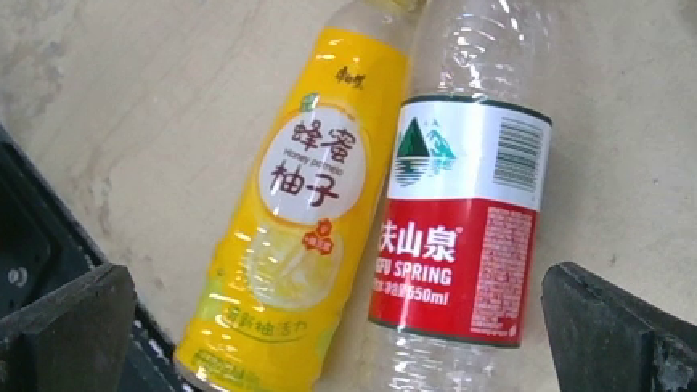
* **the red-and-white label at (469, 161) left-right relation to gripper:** right
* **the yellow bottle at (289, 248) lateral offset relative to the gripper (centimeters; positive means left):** 2.1
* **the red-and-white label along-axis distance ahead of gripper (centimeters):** 9.3
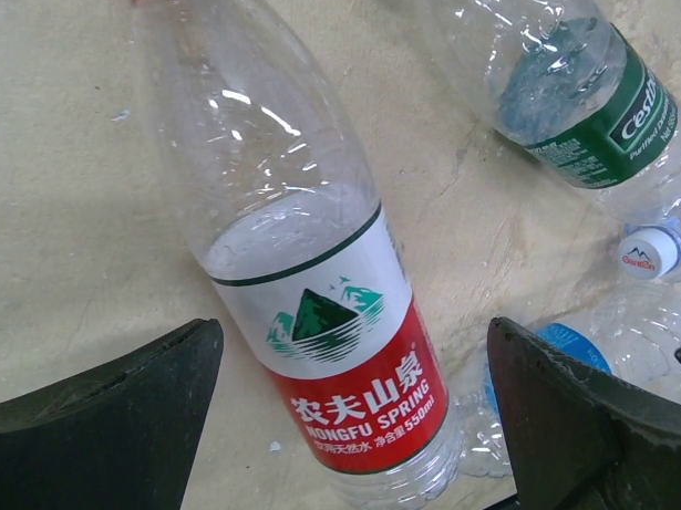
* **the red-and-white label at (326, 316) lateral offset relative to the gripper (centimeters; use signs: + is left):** 0.8
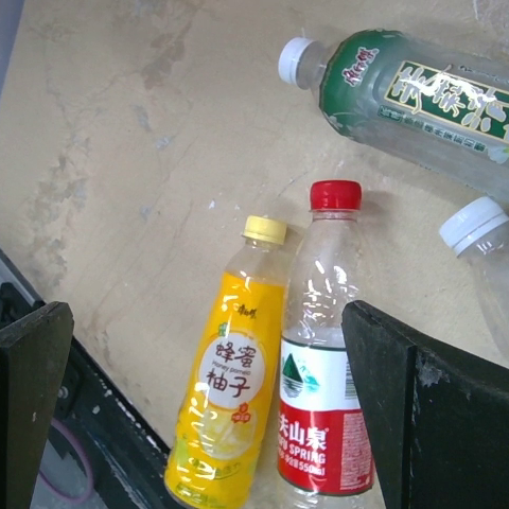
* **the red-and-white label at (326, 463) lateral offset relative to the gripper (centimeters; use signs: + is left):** -7.0
